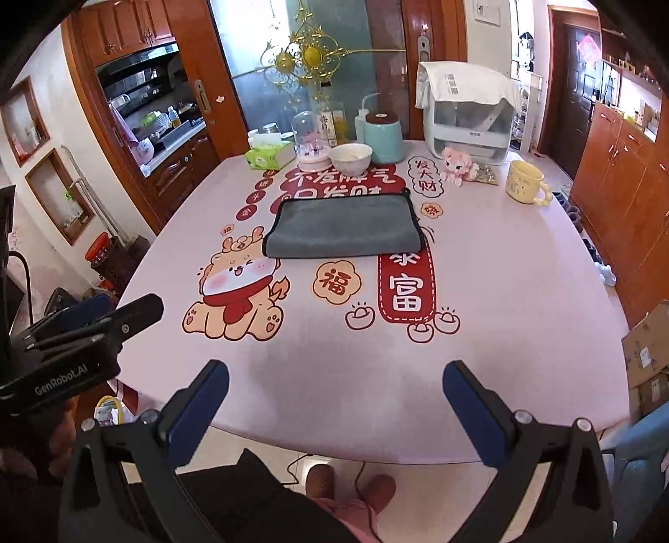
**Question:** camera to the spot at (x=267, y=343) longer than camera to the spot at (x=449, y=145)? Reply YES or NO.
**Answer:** NO

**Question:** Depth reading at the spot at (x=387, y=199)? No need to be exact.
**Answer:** I'd estimate 528 millimetres.

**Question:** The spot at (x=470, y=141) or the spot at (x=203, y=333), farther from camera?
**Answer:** That's the spot at (x=470, y=141).

